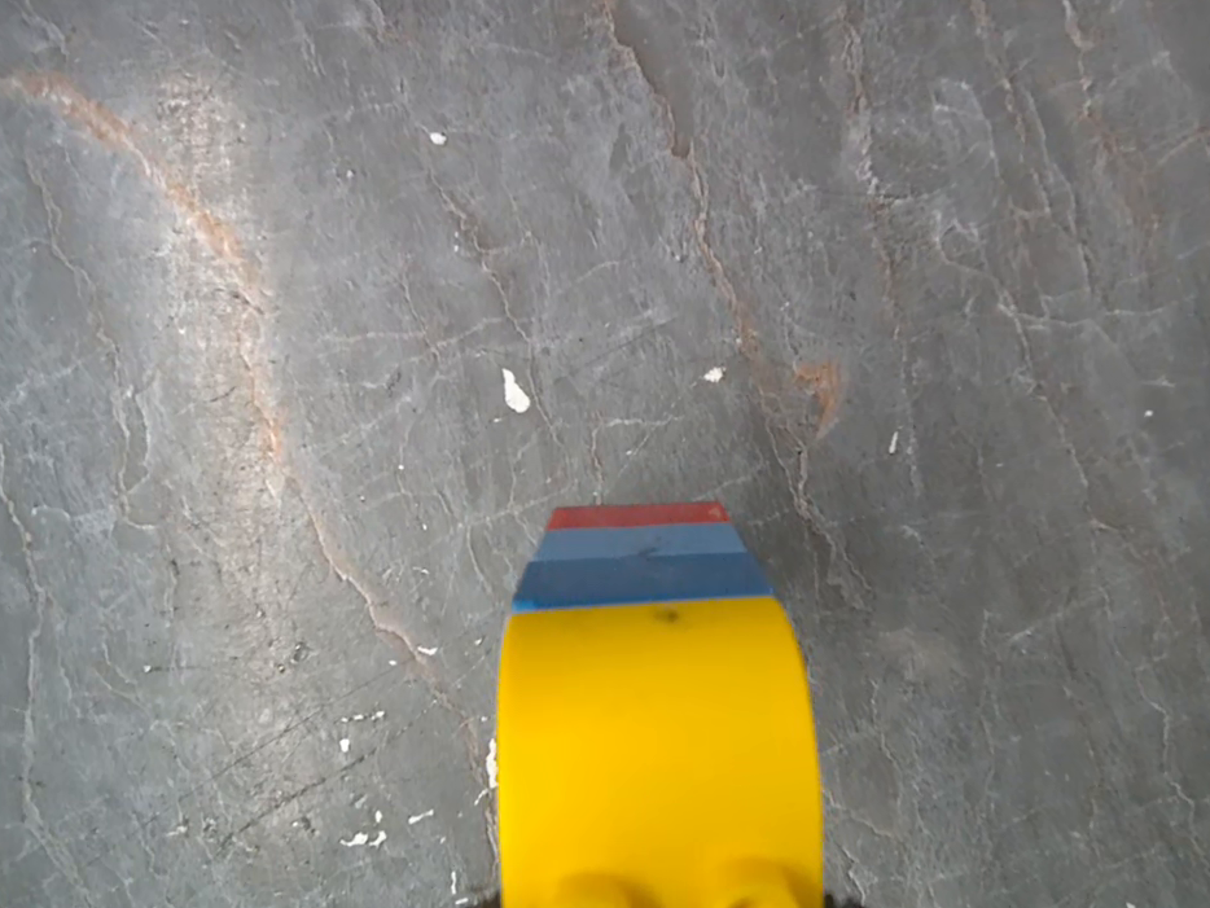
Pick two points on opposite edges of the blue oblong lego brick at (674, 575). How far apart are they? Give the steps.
Real size ≈ 3.1 cm
Edges: (517, 586), (760, 570)
Size in the image = √((760 - 517)² + (586 - 570)²) = 244 px
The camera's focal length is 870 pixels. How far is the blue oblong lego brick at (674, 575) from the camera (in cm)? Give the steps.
Depth = focal length × real size / size in the image = 870 × 3.1 / 244 = 11.1 cm
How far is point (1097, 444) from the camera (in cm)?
24.3
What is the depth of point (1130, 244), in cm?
23.7
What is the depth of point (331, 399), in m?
0.233
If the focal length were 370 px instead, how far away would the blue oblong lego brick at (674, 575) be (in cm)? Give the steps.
Depth = focal length × real size / size in the image = 370 × 3.1 / 244 = 4.7 cm
